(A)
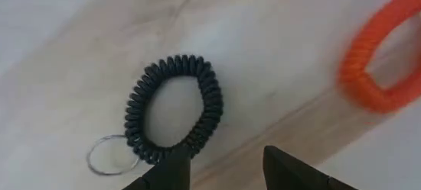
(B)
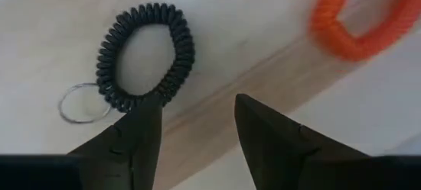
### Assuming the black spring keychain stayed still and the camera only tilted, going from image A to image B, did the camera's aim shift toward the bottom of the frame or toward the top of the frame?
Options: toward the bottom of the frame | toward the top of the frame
toward the bottom of the frame

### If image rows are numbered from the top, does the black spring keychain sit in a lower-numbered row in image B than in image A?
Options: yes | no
yes

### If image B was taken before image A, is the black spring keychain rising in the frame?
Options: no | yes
no

